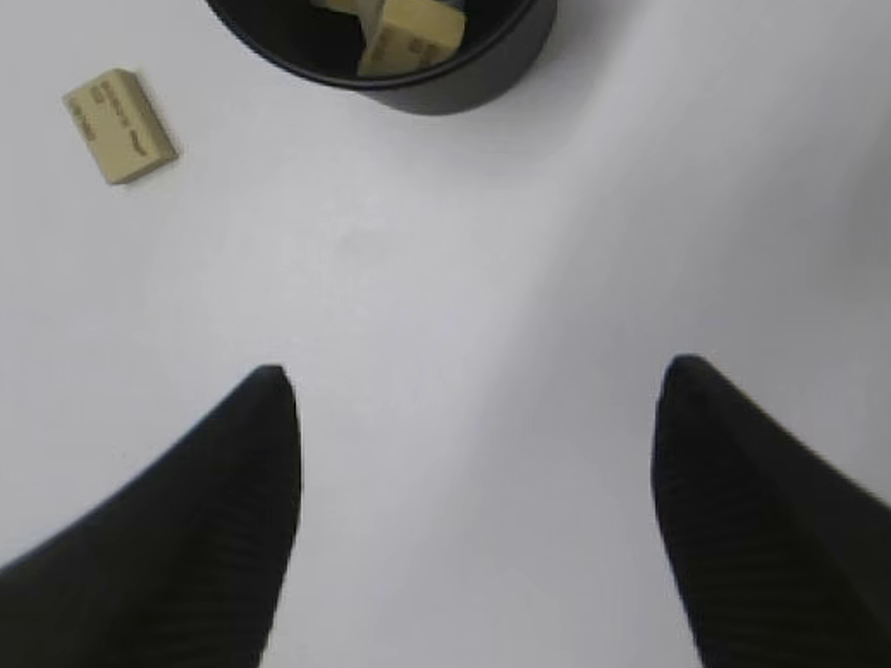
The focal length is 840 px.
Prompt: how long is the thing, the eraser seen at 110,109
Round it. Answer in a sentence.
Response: The true length of the eraser seen at 110,109, not its pixel size, is 3 centimetres.

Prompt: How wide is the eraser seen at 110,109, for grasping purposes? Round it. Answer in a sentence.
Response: The eraser seen at 110,109 is approximately 2 centimetres in width.

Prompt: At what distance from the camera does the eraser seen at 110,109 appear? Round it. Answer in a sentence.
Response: The depth at the eraser seen at 110,109 is 26 centimetres.

